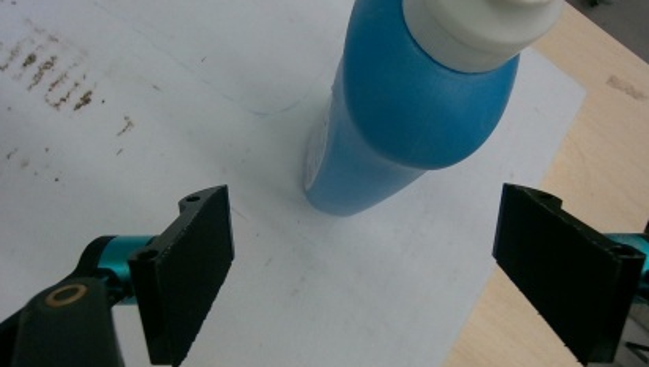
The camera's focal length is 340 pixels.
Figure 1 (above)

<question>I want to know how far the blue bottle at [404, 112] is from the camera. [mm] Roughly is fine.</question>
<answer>91 mm</answer>
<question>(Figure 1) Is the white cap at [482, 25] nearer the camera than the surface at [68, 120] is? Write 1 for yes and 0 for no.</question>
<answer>1</answer>
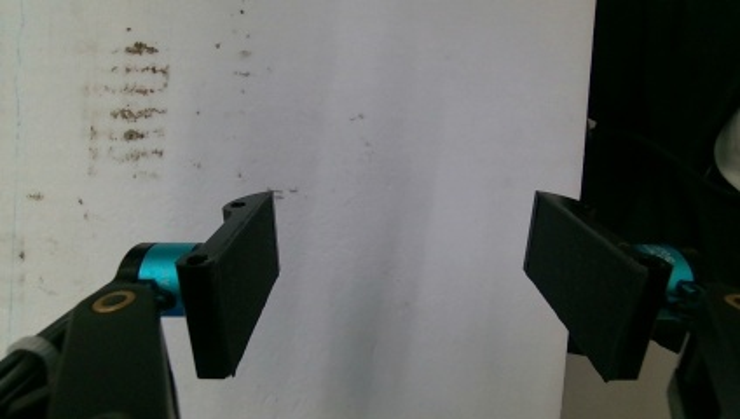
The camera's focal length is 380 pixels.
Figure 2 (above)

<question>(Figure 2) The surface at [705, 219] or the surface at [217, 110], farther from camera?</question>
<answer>the surface at [705, 219]</answer>
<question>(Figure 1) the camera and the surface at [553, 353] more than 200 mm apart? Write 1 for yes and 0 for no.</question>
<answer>1</answer>
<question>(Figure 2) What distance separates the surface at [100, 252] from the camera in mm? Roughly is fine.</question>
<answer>200 mm</answer>
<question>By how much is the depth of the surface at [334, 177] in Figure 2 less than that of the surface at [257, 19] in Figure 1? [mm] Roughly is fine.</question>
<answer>63 mm</answer>
